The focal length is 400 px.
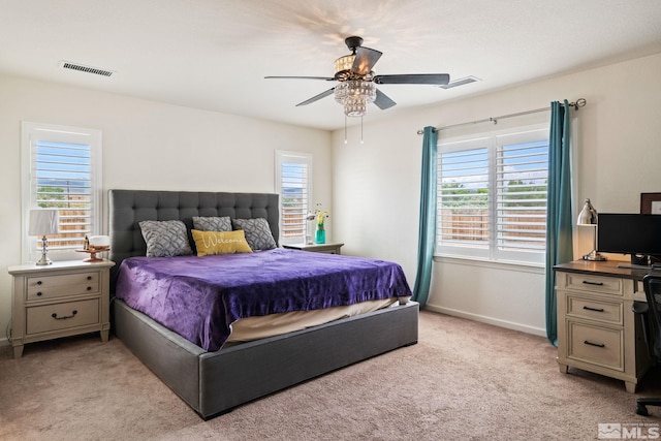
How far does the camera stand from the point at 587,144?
12.1 feet

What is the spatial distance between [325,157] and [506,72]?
10.3 ft

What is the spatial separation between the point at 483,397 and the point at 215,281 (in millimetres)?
1972

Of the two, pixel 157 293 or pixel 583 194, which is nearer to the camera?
pixel 157 293

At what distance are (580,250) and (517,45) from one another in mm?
1929

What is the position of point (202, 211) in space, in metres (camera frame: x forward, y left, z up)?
(4.84, 1.54, 0.11)

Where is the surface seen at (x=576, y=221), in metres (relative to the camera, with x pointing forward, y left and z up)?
(3.69, -2.27, -0.01)

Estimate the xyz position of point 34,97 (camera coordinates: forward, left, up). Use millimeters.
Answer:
(3871, 2862, 1189)

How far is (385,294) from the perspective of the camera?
11.6 feet

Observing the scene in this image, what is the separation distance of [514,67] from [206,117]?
11.6ft

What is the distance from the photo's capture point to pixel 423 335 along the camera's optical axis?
404cm

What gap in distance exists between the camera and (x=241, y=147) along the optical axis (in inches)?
211

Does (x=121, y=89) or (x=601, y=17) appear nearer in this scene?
(x=601, y=17)

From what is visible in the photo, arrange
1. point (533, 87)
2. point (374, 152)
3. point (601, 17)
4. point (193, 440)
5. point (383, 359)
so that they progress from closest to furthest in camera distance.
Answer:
1. point (193, 440)
2. point (601, 17)
3. point (383, 359)
4. point (533, 87)
5. point (374, 152)

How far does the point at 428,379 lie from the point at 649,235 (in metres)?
2.01

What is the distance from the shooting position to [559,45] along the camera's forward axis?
3102mm

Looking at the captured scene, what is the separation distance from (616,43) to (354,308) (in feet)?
9.44

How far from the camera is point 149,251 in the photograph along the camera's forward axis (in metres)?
4.12

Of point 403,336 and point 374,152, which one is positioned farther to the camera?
point 374,152

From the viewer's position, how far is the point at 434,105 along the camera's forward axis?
16.0ft

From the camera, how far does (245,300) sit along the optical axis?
2.57 m

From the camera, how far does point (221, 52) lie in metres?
3.21

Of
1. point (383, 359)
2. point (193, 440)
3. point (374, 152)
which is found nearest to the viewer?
point (193, 440)
